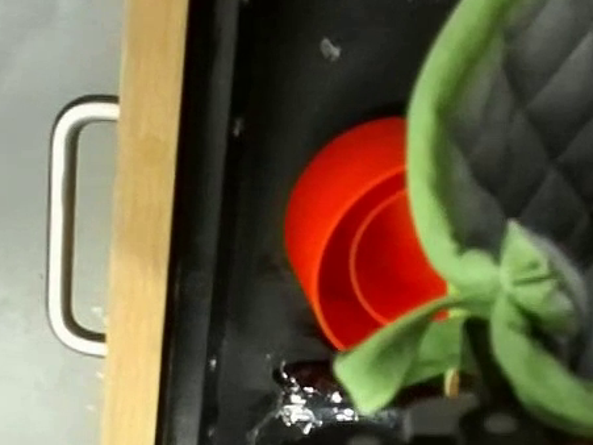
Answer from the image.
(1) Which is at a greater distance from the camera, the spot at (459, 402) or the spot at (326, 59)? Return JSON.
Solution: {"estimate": "spot at (326, 59)"}
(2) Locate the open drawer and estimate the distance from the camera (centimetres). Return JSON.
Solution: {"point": [145, 213], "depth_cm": 33.2}
